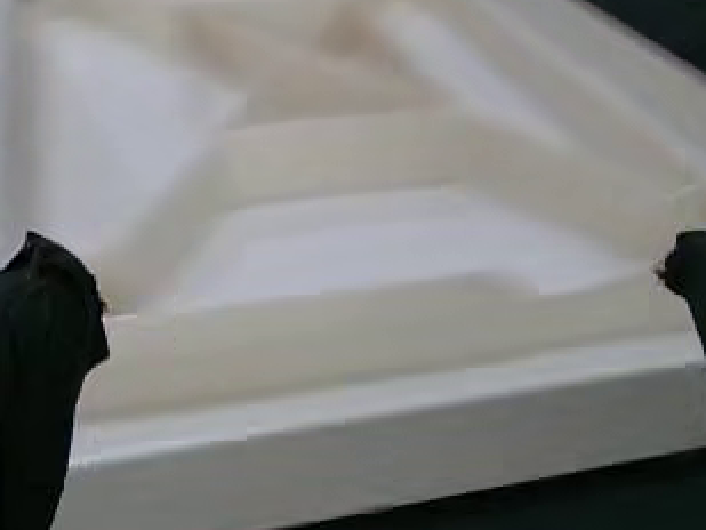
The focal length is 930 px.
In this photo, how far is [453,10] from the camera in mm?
502

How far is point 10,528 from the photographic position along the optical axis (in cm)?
7.9

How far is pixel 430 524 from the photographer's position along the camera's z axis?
240 mm

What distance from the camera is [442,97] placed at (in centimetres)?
41.3

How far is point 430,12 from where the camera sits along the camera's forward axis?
0.517 metres

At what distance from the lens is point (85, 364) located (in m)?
0.101

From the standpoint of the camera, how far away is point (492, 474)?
0.785 ft

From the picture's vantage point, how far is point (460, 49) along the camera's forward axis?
0.472 metres
